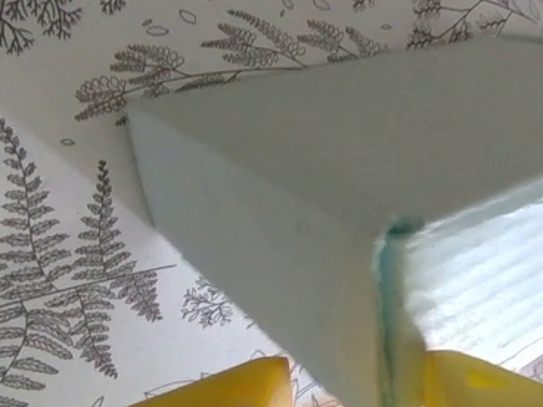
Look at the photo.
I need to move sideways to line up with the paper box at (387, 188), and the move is 5 mm right.
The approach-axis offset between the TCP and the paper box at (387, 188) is 20 mm.
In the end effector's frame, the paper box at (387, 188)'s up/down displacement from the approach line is 25 mm up.
